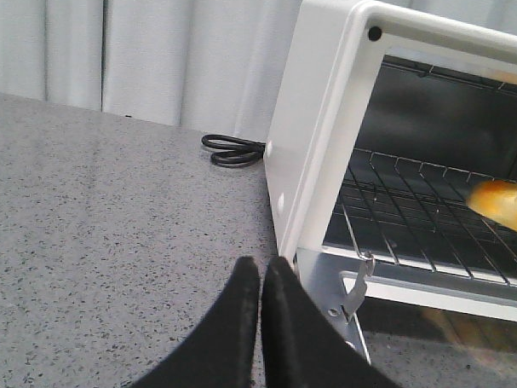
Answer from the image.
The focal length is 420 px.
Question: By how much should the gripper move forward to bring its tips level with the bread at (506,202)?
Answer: That'd be 17.2 cm.

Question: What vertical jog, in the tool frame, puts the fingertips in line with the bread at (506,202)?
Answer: You'd move 5.6 cm down.

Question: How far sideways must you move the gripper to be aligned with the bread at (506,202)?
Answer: Best guess: 17.4 cm right.

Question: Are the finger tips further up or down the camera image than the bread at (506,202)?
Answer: The finger tips are further down in the camera image.

